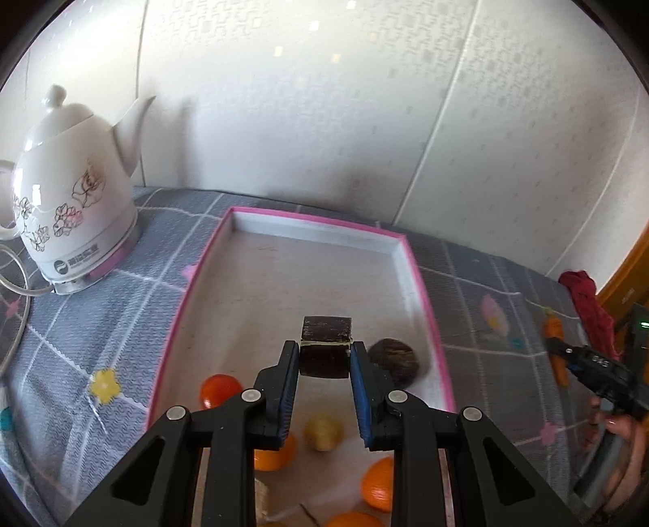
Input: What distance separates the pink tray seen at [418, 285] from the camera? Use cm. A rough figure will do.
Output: Approx. 21 cm.
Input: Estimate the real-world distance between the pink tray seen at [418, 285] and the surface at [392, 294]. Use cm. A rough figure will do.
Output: Approx. 3 cm.
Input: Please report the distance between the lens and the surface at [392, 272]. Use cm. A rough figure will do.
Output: Approx. 26 cm.
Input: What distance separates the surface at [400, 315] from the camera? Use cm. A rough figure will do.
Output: Approx. 22 cm.
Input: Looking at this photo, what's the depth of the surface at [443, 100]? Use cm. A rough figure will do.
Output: Approx. 20 cm.
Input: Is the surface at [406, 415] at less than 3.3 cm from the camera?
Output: No.
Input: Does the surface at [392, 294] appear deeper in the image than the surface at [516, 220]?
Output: No.
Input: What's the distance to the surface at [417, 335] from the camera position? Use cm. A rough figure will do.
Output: Approx. 20 cm.
